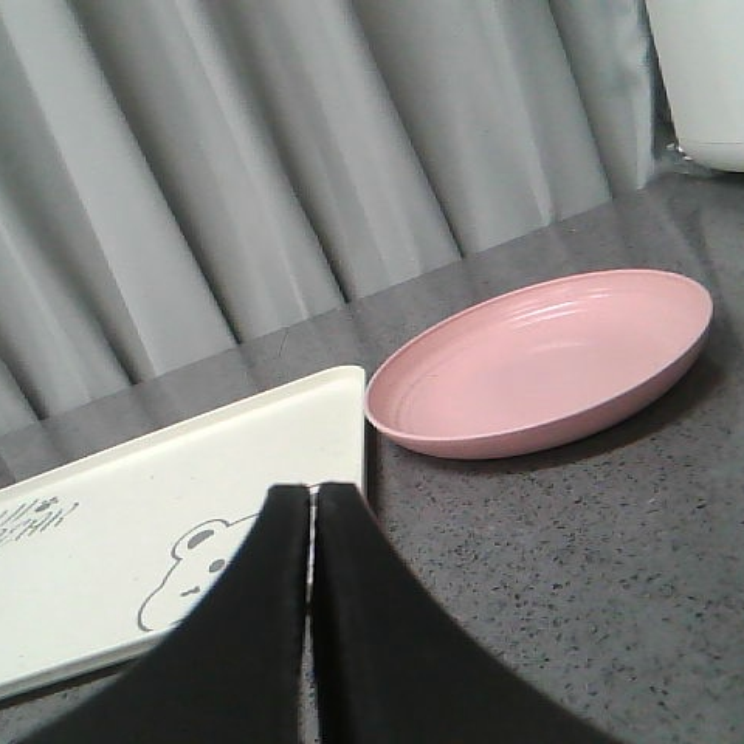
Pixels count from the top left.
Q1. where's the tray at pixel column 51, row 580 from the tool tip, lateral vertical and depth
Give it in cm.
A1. left by 15.6, down by 23.1, forward by 28.9

